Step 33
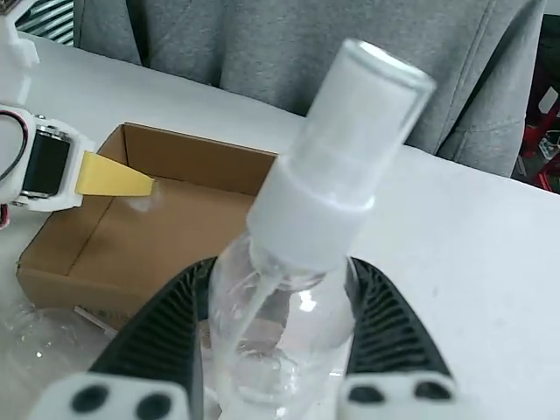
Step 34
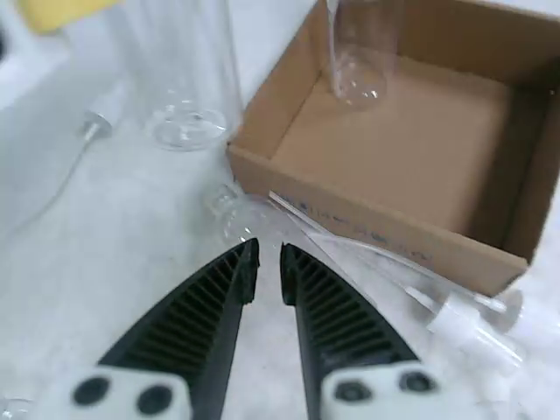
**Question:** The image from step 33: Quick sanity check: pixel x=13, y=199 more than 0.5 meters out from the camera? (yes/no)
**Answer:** no

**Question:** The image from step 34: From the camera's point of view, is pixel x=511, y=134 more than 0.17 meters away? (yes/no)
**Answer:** yes

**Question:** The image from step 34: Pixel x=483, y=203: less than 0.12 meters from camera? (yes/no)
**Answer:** no

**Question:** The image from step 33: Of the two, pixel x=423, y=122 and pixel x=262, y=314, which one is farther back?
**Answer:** pixel x=423, y=122

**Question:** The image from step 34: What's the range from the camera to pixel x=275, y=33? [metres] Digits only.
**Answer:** 0.347

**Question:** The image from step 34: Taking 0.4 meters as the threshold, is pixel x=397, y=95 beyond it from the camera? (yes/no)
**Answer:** no

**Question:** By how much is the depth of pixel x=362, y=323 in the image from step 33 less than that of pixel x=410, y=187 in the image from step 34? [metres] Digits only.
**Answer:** 0.156

